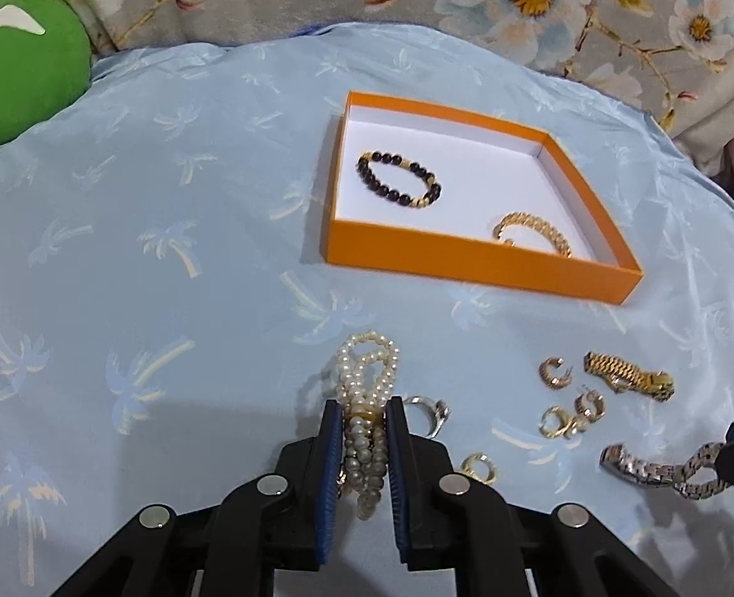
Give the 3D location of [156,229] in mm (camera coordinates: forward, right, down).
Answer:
(210, -128, -43)

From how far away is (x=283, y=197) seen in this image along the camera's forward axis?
24.8 centimetres

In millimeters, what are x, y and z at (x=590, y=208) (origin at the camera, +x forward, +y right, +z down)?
(274, 182, -74)

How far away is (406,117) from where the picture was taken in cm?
33.9

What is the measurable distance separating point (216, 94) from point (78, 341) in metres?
0.285

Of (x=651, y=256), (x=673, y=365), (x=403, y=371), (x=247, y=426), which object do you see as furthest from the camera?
(x=651, y=256)

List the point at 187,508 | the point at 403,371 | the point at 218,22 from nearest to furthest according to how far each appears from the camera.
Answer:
the point at 187,508
the point at 403,371
the point at 218,22

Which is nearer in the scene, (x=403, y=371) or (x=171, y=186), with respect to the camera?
(x=403, y=371)

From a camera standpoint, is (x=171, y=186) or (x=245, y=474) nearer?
(x=245, y=474)

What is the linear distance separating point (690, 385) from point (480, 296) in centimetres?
16.9

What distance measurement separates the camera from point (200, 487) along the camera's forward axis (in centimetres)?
12.3

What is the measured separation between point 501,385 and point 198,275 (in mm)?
164

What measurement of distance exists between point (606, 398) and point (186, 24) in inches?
23.57

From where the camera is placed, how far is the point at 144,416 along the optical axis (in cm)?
13.7

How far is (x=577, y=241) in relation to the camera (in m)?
0.274

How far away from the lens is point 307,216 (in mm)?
238

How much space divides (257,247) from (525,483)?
18.2cm

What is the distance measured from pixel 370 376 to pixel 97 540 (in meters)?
0.126

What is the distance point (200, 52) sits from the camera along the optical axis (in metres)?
0.391

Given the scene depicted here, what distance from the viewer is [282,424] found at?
0.147 meters

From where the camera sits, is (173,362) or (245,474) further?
(173,362)

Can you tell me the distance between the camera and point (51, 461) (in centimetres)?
11.1

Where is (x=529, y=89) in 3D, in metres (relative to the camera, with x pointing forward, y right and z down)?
(0.419, 0.210, -0.271)
